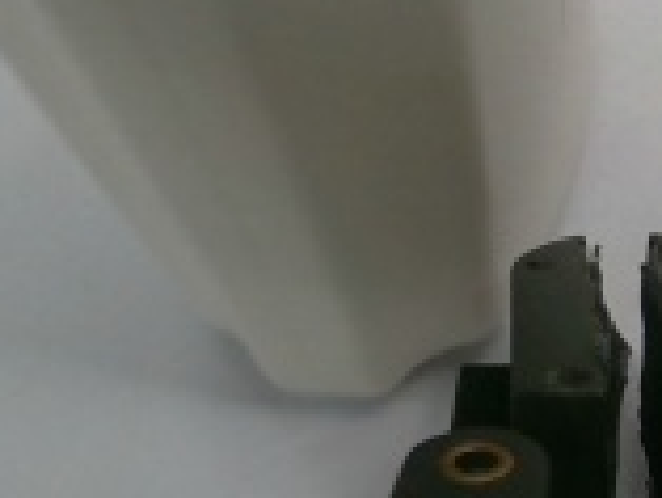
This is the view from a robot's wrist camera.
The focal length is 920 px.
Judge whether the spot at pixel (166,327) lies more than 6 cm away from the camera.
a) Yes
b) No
a
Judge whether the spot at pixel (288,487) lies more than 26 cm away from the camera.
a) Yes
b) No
b
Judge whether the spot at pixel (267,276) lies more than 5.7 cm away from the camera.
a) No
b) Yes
b
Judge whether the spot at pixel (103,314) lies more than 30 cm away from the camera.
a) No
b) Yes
a
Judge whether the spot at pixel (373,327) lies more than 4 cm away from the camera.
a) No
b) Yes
b
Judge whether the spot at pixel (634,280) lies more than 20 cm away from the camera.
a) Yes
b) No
b
